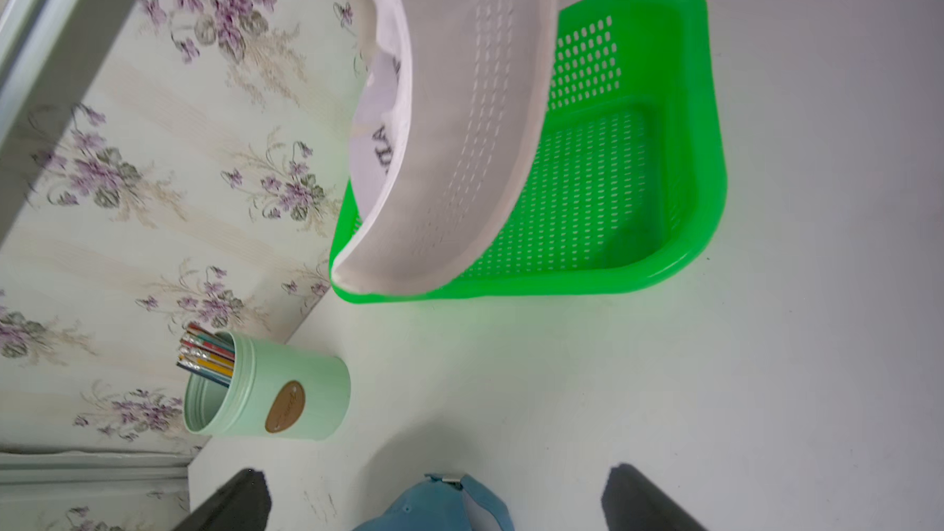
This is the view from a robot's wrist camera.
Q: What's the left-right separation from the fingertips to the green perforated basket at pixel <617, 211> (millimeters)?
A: right: 175
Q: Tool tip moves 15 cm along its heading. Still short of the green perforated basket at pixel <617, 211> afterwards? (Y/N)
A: Y.
